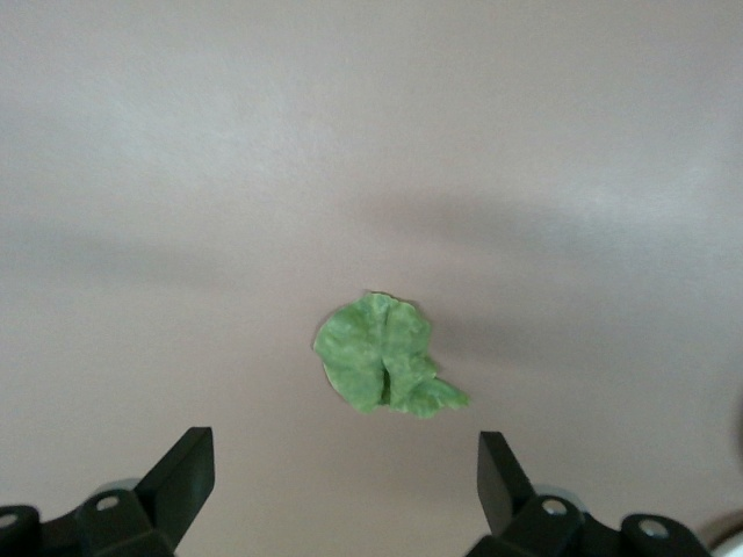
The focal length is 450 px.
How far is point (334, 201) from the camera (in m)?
0.361
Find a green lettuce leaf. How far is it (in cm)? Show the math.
Pixel: (373, 342)
Edge pixels: (353, 303), (411, 412)
Apparent size = √((411 − 353)² + (412 − 303)²) = 123 px
Actual size ≈ 10.9 cm
Distance = focal length × actual size / apparent size = 450 × 10.9 / 123 = 39.9 cm
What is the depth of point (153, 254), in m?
0.366
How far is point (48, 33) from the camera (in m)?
0.327
